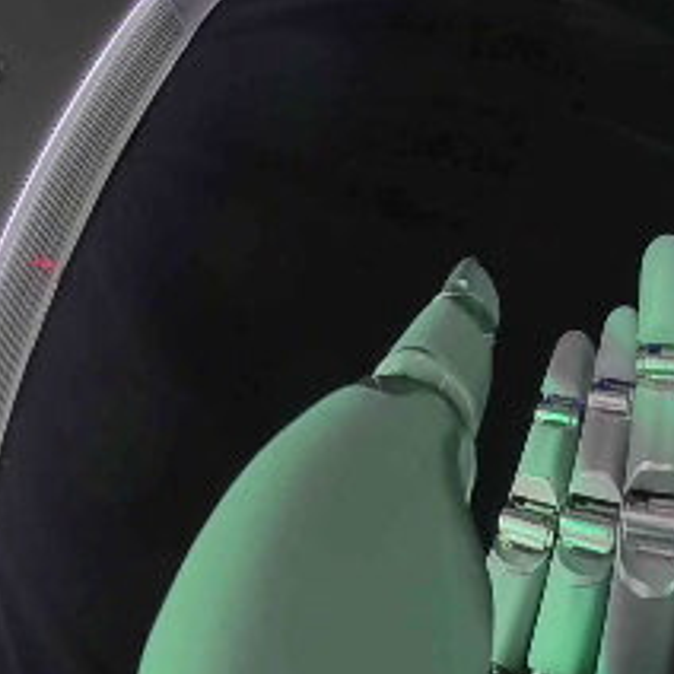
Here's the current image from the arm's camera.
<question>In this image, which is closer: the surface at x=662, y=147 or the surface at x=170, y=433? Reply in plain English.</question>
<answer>Between the surface at x=662, y=147 and the surface at x=170, y=433, the lens is nearest to the surface at x=662, y=147.</answer>
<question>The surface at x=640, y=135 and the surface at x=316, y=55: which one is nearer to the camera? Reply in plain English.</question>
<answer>In this photo, of the surface at x=640, y=135 and the surface at x=316, y=55, the one closer to the camera is the surface at x=640, y=135.</answer>
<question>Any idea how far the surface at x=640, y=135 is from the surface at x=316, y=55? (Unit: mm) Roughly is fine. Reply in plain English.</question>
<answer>Straight-line distance, the surface at x=640, y=135 to the surface at x=316, y=55: 784 mm.</answer>
